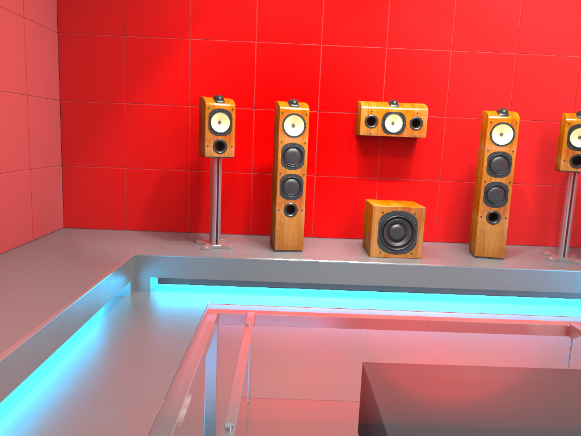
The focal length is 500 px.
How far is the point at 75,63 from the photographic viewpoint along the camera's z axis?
384 centimetres

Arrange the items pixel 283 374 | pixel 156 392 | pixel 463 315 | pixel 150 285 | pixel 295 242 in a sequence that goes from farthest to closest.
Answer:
1. pixel 295 242
2. pixel 150 285
3. pixel 156 392
4. pixel 463 315
5. pixel 283 374

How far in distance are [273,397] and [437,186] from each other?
3569 millimetres

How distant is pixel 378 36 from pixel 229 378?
3.57 m

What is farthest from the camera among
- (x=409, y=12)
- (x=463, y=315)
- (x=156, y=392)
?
(x=409, y=12)

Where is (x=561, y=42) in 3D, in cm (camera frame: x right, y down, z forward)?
(208, -134, 386)

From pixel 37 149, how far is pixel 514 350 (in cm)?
353

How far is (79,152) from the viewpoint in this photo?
395 centimetres

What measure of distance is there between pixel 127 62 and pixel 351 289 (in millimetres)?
2399

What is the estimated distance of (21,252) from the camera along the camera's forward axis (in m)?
3.21

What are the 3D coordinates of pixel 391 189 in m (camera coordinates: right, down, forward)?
(0.81, -0.23, 4.02)

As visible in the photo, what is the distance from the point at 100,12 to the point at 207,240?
1.90 metres

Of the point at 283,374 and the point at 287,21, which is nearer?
the point at 283,374

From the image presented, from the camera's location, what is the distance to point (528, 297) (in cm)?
356

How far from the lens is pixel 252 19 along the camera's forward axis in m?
3.81

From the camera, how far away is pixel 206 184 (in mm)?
4001

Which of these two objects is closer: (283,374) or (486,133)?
(283,374)

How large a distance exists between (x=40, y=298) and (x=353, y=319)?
189 cm

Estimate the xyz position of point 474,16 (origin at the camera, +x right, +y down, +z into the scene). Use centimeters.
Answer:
(140, -153, 382)

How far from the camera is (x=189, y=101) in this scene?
12.8 feet

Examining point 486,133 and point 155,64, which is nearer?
point 486,133

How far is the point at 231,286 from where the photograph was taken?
3.52 meters

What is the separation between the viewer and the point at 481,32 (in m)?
3.84
